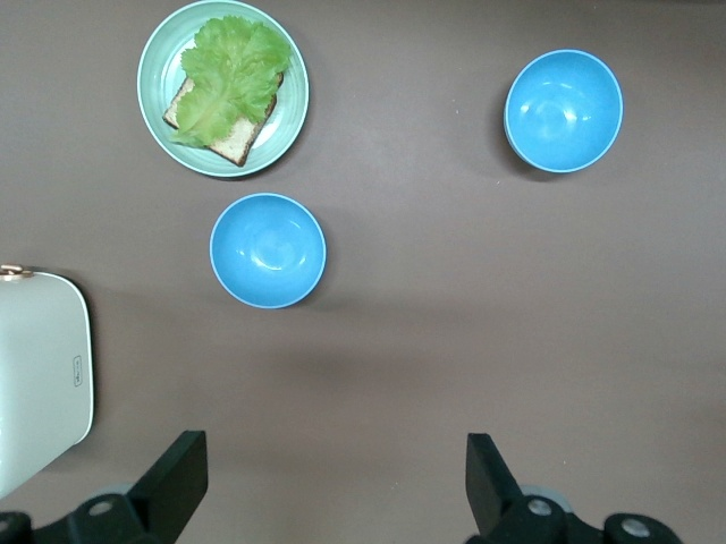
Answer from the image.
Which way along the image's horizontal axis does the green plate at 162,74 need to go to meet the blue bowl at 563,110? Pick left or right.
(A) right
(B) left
A
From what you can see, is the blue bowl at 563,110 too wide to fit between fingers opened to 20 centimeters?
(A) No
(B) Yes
A
